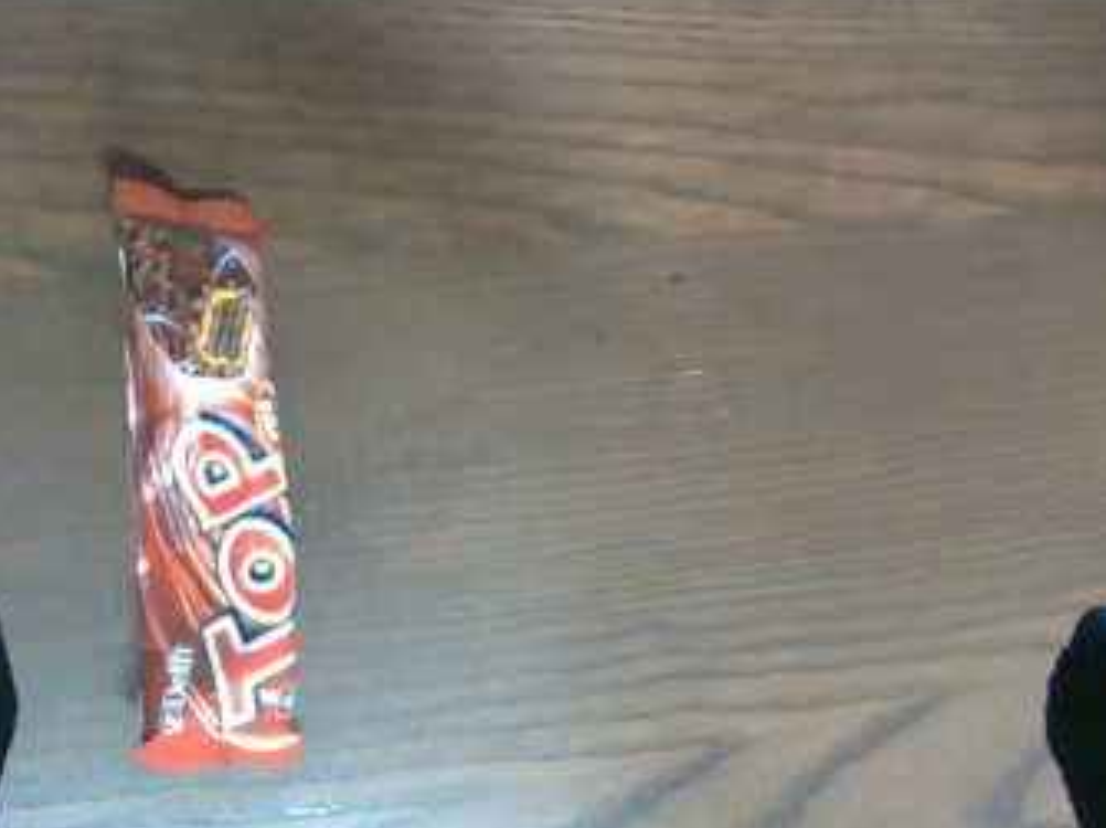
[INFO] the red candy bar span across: 2 inches
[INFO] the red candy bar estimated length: 7 inches
